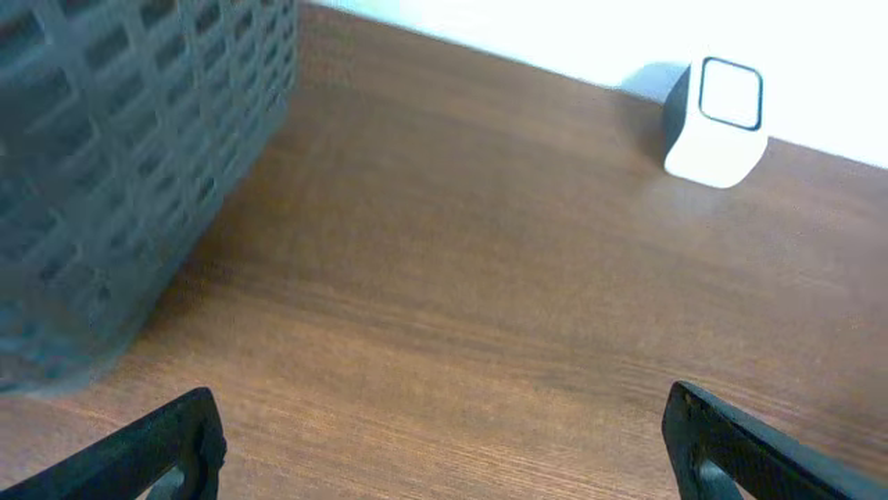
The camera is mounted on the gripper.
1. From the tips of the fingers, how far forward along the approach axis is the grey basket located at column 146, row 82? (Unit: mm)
I'd say 157 mm.
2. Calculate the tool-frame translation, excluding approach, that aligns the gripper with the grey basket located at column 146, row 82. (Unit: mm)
It's 144 mm left and 51 mm up.
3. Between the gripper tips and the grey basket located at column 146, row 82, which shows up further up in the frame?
In the frame, the grey basket located at column 146, row 82 appears further up.
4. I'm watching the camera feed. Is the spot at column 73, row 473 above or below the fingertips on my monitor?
In the camera image, the spot at column 73, row 473 is below the fingertips.
